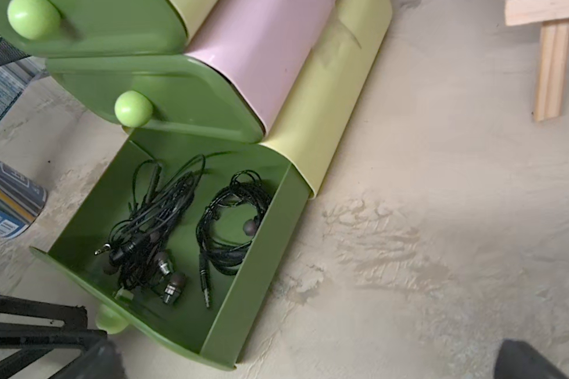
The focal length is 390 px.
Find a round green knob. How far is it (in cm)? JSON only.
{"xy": [32, 14], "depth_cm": 21.3}
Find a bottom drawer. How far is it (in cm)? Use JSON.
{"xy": [179, 322], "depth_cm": 29.8}
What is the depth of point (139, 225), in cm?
34.3
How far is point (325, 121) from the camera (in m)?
0.29
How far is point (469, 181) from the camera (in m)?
0.27
